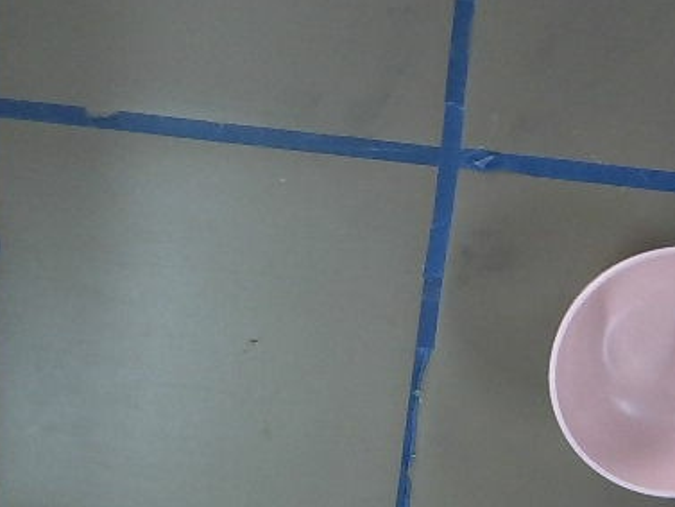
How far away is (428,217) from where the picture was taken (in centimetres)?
42.9

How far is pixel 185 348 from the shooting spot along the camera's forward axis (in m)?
0.46

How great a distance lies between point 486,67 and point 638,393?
0.19 metres

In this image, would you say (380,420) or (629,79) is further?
(380,420)

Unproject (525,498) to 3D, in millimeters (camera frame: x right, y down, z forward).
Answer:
(103, 135, 444)

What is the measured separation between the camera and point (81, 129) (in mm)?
446

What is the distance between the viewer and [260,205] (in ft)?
1.44

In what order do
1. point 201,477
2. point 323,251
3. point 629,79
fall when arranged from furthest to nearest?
point 201,477 → point 323,251 → point 629,79

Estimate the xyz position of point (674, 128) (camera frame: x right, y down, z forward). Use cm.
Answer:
(16.6, -6.2, 40.6)

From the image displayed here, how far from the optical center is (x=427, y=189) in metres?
0.43

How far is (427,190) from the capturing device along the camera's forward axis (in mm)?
427

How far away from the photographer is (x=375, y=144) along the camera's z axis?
0.43 meters

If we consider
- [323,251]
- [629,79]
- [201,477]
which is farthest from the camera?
[201,477]

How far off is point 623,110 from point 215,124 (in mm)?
205

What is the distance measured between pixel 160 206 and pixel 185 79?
0.219 feet

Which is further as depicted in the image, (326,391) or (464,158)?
(326,391)

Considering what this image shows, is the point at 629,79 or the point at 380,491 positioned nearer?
the point at 629,79

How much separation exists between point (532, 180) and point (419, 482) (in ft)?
0.57

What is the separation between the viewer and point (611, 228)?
0.42 m

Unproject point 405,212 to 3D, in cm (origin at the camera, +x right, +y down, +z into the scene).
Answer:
(3.5, -2.1, 43.0)

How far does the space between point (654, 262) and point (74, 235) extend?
0.985 feet

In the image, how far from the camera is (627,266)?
0.38 meters

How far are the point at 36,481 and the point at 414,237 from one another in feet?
0.85
